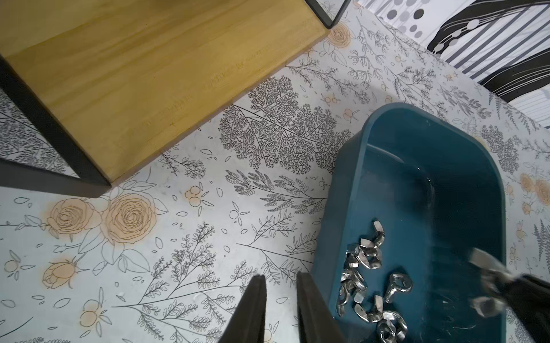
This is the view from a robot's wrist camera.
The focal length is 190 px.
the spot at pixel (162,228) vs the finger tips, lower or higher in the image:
higher
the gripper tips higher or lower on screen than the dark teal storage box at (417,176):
lower
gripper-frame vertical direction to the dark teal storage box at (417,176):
down
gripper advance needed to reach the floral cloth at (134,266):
44 mm
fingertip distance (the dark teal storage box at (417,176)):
232 mm
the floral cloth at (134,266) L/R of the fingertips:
left
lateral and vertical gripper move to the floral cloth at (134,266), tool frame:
left 115 mm, down 45 mm
